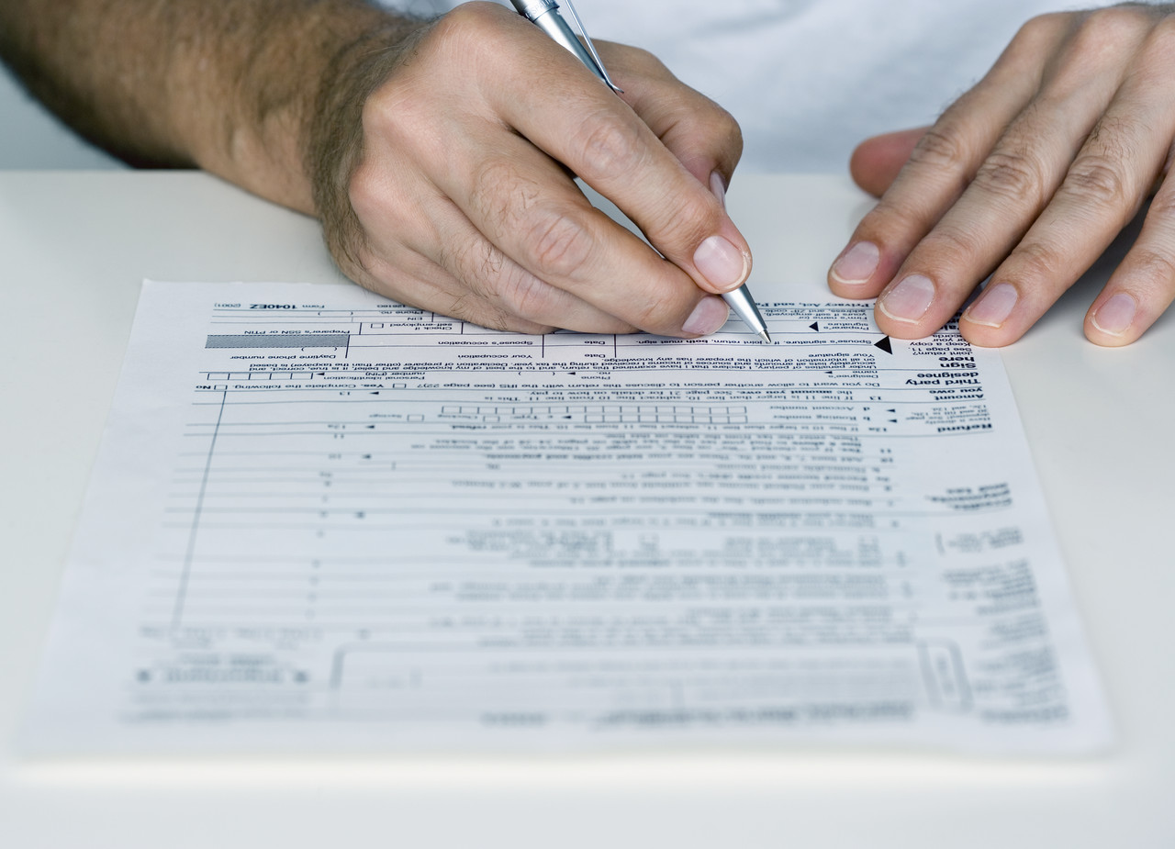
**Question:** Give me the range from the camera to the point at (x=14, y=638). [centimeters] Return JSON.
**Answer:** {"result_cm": 29.1}

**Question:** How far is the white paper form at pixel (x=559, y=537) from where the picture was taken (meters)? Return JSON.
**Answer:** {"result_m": 0.305}

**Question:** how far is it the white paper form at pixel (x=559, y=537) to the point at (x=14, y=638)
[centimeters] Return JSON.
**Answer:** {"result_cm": 11.9}

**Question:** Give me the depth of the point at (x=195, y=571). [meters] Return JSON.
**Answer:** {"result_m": 0.298}

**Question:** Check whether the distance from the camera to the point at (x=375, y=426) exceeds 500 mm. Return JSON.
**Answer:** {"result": false}

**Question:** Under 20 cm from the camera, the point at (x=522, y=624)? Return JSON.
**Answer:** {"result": false}

